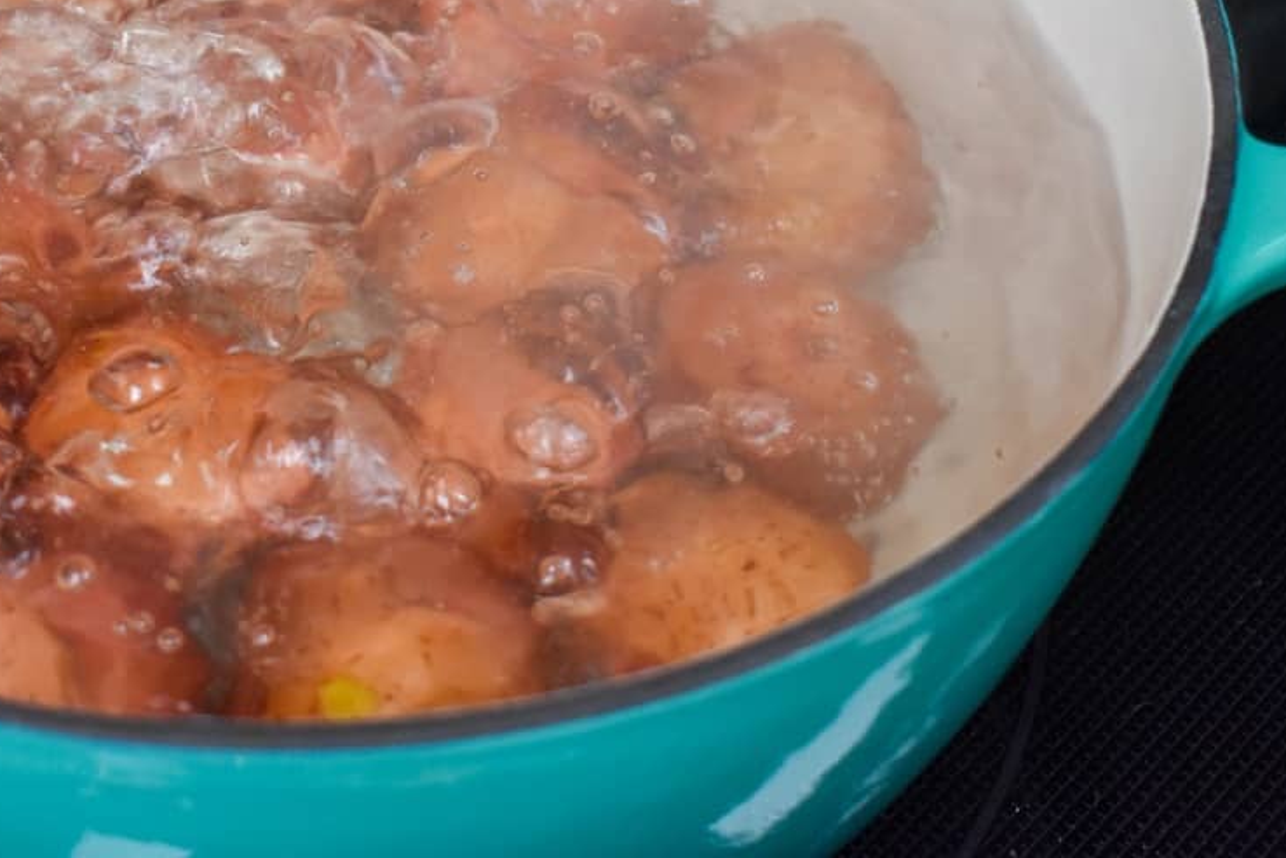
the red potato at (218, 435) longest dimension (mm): 58
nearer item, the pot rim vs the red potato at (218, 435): pot rim
